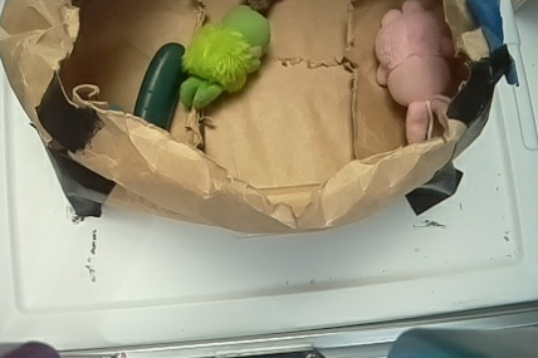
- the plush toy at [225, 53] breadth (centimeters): 4
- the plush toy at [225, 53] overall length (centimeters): 8
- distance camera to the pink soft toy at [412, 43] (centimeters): 27
